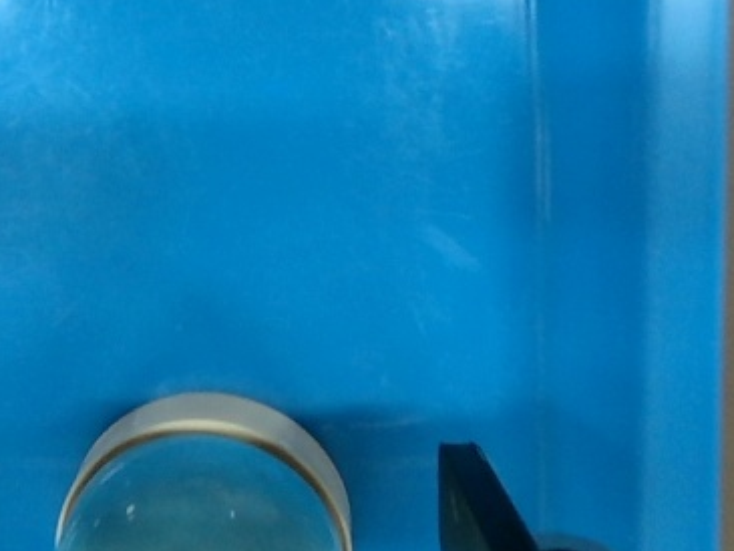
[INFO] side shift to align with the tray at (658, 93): 7.8 cm right
